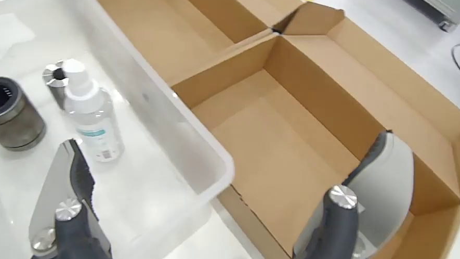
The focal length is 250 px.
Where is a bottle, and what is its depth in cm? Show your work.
Pixel: (91, 118)
Endpoints: (70, 121), (110, 98)
Size in the image = √((110 - 70)² + (121 - 98)²) = 46 px
True size ≈ 3.9 cm
Depth = focal length × true size / size in the image = 250 × 3.9 / 46 = 21.2 cm
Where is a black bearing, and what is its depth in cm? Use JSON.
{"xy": [3, 113], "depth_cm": 22.7}
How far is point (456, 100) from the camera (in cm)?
152.7
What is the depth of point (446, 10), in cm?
191.0
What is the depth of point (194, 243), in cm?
26.3
